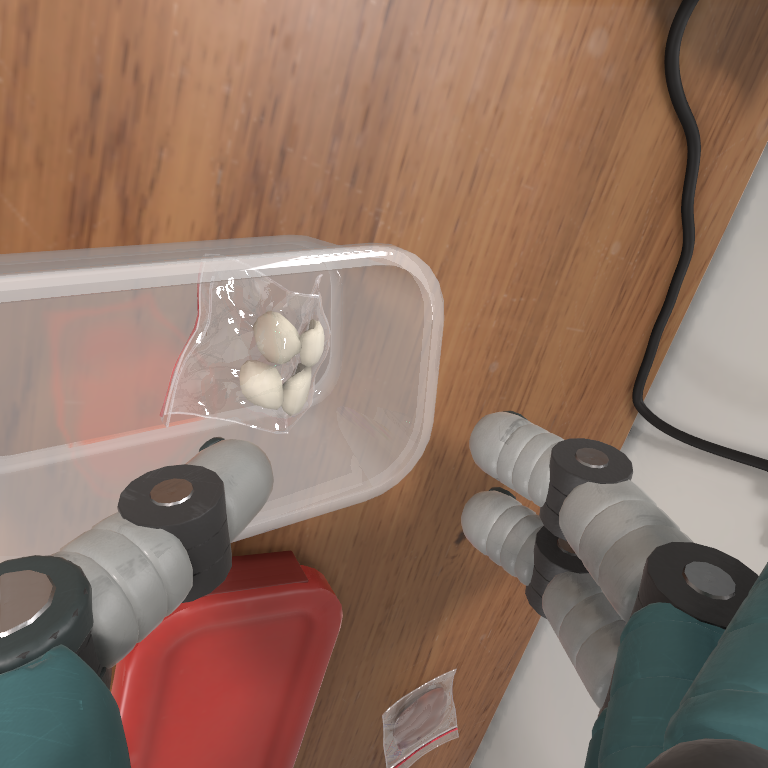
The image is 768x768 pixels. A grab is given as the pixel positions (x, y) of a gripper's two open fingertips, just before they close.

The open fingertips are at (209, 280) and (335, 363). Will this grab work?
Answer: No

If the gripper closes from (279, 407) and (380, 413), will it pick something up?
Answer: No

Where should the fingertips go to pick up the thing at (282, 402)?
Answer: [[211, 328], [325, 352]]

